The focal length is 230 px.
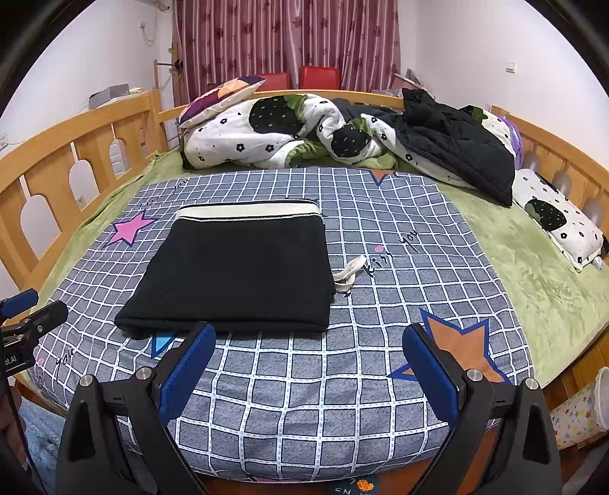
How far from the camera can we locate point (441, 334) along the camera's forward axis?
0.933 feet

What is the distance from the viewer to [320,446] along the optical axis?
7.46 inches

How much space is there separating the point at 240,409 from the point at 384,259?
1.096ft

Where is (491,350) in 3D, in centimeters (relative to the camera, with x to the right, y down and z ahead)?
(26.9, 13.4, 24.9)

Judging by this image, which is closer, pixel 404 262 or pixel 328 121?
pixel 404 262

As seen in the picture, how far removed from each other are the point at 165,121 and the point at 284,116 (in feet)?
2.484

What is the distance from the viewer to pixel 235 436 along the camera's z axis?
191 mm

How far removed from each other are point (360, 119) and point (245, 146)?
40.1 centimetres

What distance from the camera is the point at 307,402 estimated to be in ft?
0.733

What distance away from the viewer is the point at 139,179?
2.523 feet

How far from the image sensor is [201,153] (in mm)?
671

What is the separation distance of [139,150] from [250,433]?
1.199 meters

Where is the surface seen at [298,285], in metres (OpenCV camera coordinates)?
(-0.014, 0.034, 0.308)

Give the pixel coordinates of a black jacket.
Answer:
(457,149)

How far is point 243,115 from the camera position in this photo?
2.062ft

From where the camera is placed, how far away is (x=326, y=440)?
19.4cm

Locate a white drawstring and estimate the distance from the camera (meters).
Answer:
(350, 272), 0.364 meters

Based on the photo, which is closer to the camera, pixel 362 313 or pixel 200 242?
pixel 362 313

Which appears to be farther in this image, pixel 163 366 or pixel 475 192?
pixel 475 192

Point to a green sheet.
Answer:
[533, 274]
